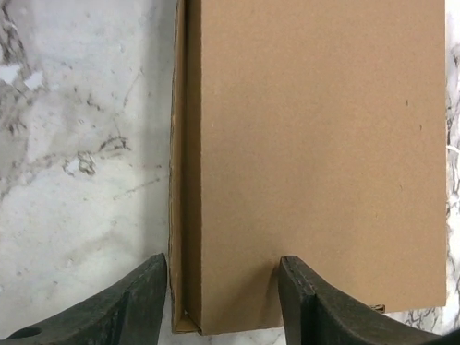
Left or right of the claw is the brown paper box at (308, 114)? Right.
How far must you still advance to be level with the brown paper box? A rough figure will do. 2 inches.
